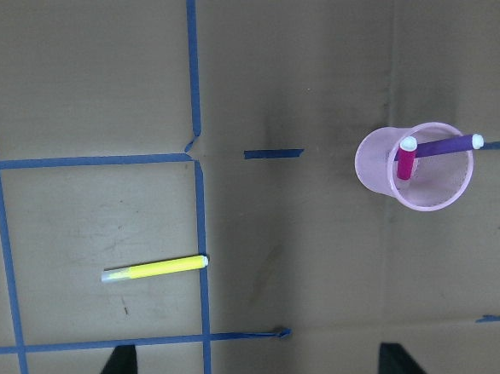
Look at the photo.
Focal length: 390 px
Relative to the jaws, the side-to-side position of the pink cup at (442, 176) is 22.5 cm right.
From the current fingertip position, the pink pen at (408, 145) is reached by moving 15.8 cm right, 9.3 cm up and 22.6 cm forward.
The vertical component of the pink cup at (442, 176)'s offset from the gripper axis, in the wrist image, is 6.1 cm up.
